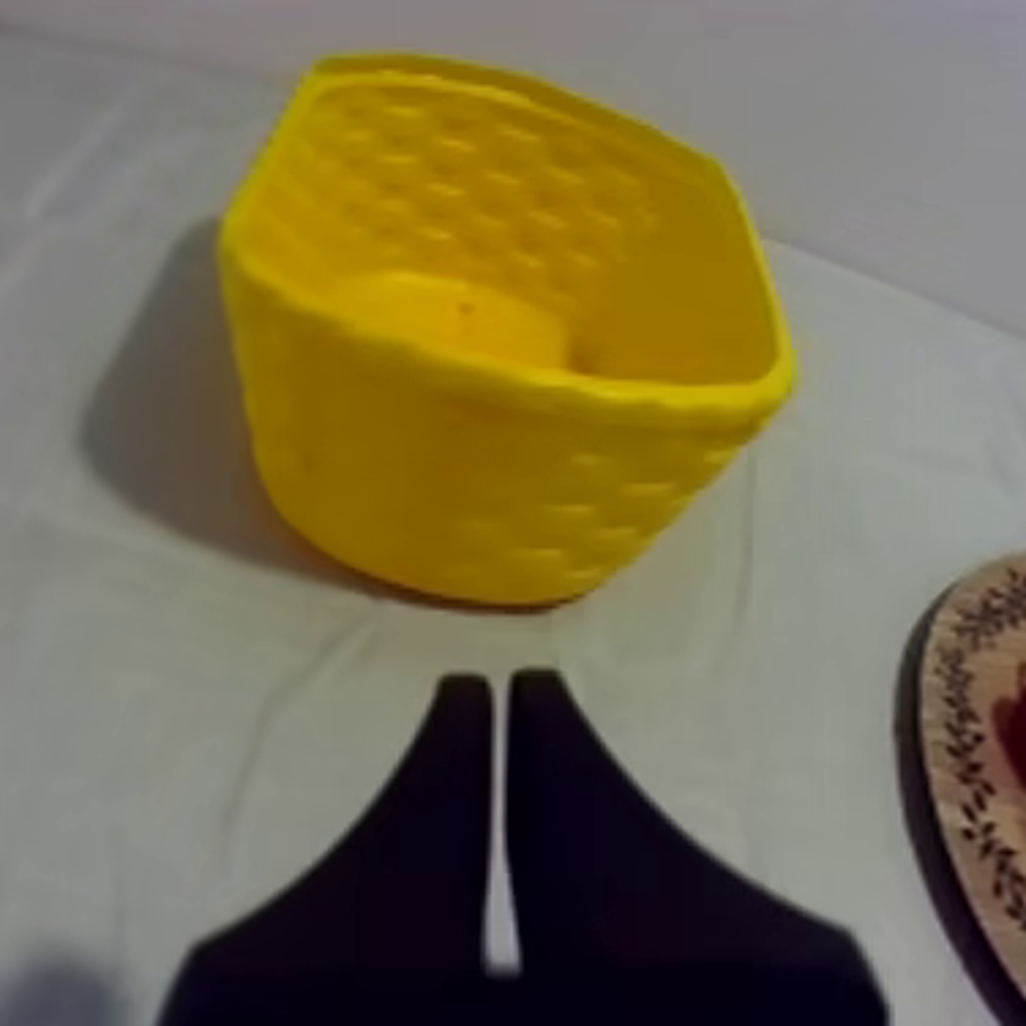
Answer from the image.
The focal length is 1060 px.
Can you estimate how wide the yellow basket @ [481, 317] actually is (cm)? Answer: I'd say 17.7 centimetres.
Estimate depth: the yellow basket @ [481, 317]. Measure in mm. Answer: Estimated at 514 millimetres.
